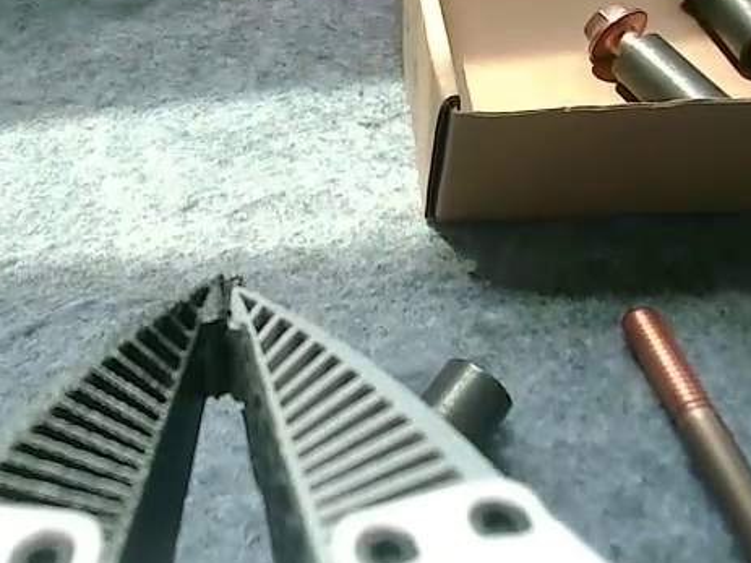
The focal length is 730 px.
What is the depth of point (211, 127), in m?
0.25
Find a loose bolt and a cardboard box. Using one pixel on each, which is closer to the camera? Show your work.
Loose bolt: pixel (701, 419), depth: about 16.8 cm
Cardboard box: pixel (597, 161), depth: about 19.3 cm
Depths: 16.8 < 19.3
Closer to the camera: loose bolt
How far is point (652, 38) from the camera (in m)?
0.23
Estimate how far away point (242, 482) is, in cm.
17.7
